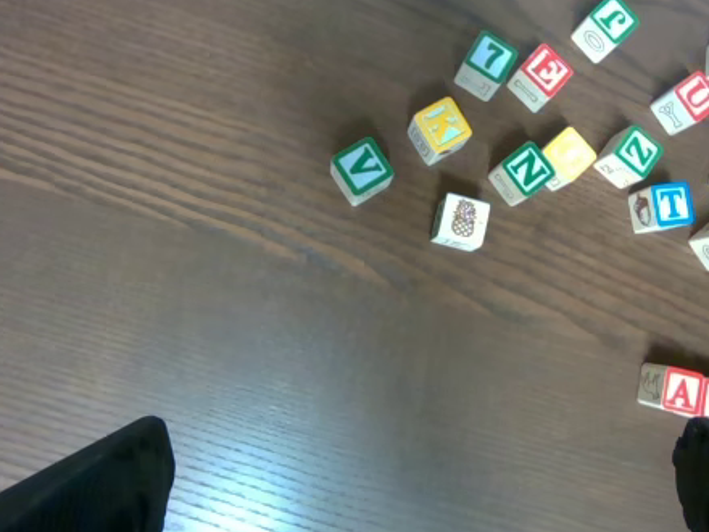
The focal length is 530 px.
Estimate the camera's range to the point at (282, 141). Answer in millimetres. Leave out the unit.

367

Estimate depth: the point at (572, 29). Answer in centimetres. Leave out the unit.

38.7

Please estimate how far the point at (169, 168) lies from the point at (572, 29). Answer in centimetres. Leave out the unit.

31.4

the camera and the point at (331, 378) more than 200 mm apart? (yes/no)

Yes.

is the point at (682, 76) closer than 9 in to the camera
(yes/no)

No.

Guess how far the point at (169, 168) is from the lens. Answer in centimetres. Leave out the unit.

36.1

